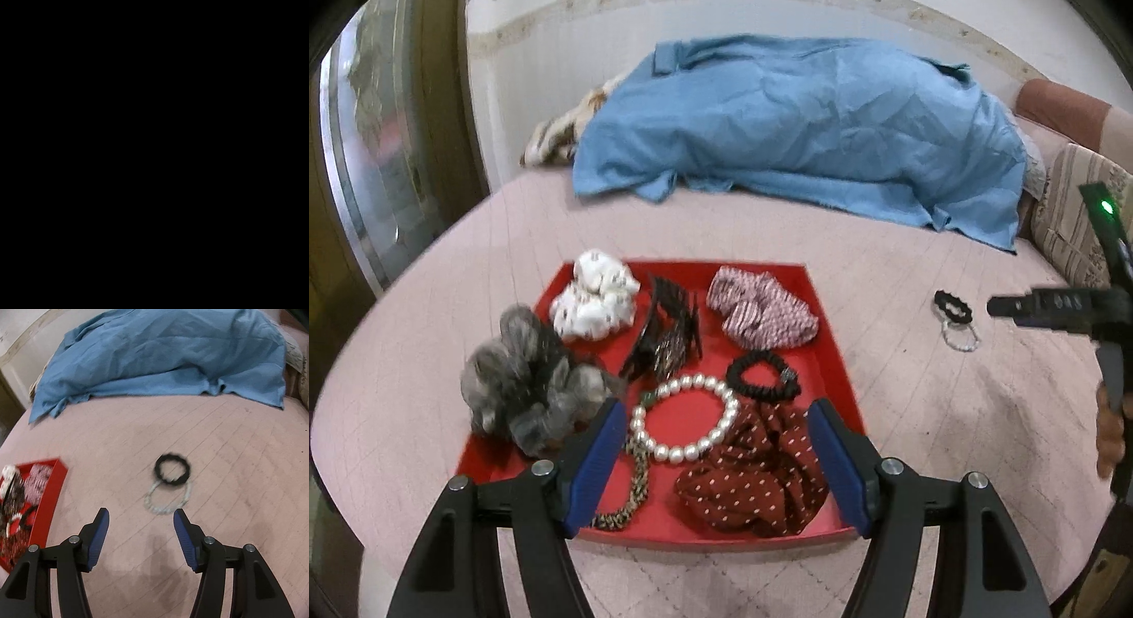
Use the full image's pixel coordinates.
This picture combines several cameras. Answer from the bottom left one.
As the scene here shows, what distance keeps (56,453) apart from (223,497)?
13.78 inches

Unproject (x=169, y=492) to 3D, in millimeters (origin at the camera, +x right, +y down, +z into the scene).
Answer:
(21, 40, 198)

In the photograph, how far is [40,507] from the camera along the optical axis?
165mm

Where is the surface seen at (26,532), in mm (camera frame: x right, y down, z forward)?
(-212, 113, 153)

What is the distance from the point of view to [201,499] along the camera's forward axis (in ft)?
0.608

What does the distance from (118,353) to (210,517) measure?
46.3cm

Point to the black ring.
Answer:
[172, 471]

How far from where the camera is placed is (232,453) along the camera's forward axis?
8.69 inches

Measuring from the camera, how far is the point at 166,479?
0.680ft

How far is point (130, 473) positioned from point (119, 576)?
15.1 cm

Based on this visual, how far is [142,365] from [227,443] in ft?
1.067

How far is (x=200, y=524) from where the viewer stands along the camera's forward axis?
0.164 meters

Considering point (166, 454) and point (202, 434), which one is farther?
point (202, 434)

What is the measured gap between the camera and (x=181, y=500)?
188 millimetres

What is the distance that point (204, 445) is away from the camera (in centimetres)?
23.9

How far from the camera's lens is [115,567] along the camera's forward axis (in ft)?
0.461

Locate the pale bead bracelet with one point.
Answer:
[167,499]

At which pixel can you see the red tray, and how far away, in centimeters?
(53, 494), 20.2 centimeters

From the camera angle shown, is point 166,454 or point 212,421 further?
point 212,421

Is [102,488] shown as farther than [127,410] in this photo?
No
